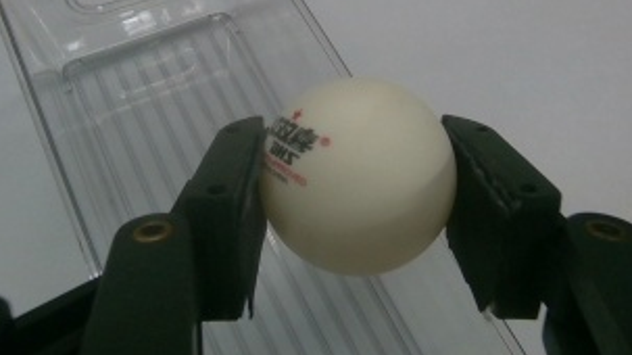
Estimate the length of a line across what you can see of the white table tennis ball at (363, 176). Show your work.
Physical size ≈ 3.7 cm
Edges: (261, 176), (455, 176)
Apparent size = 455 - 261 = 194 px
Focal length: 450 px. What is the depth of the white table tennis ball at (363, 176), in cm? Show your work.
Depth = focal length · physical size / apparent size = 450 · 3.7 / 194 = 8.6 cm
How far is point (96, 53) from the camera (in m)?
0.23
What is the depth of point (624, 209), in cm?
24.5
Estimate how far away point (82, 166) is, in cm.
20.4
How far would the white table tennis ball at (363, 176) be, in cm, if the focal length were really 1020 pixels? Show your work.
Depth = focal length · physical size / apparent size = 1020 · 3.7 / 194 = 19.5 cm
